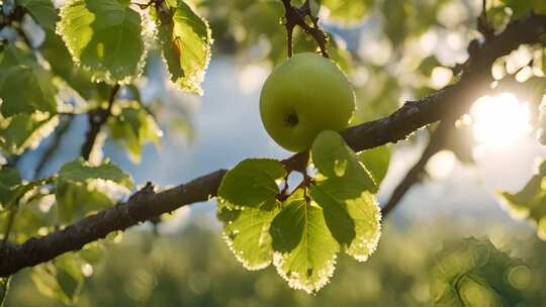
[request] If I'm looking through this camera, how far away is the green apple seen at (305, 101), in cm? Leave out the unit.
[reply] 75.8
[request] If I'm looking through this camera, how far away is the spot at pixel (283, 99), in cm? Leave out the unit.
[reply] 76.6
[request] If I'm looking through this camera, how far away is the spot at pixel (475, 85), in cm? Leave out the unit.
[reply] 73.1
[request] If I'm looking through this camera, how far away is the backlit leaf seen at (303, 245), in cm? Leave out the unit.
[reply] 77.4
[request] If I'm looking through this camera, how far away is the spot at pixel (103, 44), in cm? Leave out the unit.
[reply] 79.8
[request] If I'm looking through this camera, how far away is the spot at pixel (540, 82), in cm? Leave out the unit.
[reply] 81.8
